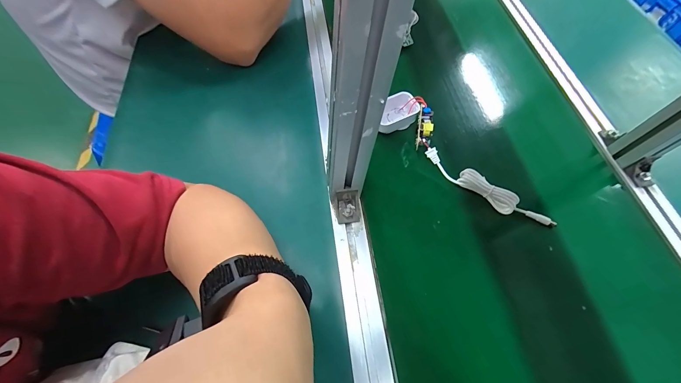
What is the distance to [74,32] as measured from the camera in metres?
0.477

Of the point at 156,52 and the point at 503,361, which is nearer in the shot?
the point at 503,361

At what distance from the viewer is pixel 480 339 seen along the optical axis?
361 millimetres

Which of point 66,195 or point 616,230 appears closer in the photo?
point 66,195

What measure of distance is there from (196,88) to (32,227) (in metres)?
0.374

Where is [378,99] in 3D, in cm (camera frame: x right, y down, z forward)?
(3.0, -7.3, 23.1)

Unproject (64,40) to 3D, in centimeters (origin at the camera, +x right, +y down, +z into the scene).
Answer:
(-46.7, -25.5, 49.1)

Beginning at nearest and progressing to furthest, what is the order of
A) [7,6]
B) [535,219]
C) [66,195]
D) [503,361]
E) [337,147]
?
1. [66,195]
2. [337,147]
3. [503,361]
4. [535,219]
5. [7,6]

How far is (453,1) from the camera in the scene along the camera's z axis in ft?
1.984

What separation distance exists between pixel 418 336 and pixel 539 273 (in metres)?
0.220

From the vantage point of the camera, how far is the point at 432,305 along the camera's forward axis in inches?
15.22

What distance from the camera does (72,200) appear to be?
20.0 cm

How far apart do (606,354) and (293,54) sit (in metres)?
0.633

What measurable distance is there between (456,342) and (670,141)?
1.291 feet

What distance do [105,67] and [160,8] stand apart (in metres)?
0.206

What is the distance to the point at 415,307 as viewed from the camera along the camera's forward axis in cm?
39.0

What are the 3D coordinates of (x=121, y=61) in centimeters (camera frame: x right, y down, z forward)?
(-38.9, -23.1, 51.6)

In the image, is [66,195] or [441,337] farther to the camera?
[441,337]

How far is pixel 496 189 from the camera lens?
0.389 metres

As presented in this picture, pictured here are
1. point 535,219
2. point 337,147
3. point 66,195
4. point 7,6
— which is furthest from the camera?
point 7,6

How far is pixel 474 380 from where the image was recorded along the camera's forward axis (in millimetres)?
345

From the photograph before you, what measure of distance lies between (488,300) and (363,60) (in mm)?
336

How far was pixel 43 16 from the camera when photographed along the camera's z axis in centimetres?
46.1
